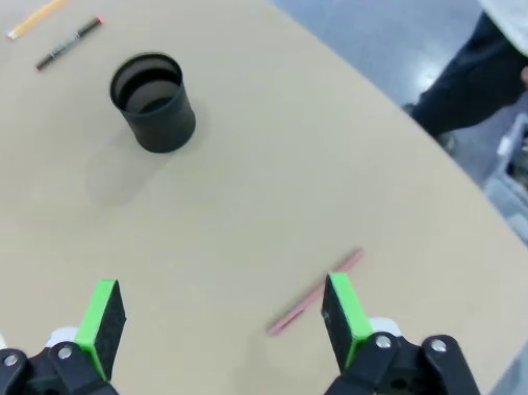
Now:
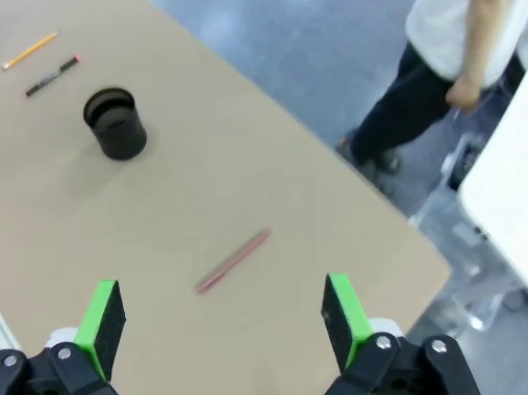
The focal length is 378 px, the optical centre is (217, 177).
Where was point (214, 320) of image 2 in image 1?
[291, 368]
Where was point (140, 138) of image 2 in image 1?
[186, 123]
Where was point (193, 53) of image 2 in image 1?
[249, 11]
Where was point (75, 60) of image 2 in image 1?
[97, 22]
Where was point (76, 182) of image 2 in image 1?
[102, 182]
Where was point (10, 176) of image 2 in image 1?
[17, 173]
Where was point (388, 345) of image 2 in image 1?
on the gripper
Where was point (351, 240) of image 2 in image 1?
[458, 258]
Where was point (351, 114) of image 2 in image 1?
[402, 87]
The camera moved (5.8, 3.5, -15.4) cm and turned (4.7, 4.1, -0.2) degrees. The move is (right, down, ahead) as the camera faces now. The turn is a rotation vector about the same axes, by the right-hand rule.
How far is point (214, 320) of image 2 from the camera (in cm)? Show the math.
In image 1: (291, 368)
Lens distortion: too large to triangulate
Estimated depth ≈ 51.2 cm
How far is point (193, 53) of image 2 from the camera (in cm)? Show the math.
In image 1: (249, 11)
Lens distortion: too large to triangulate
Estimated depth ≈ 71.9 cm
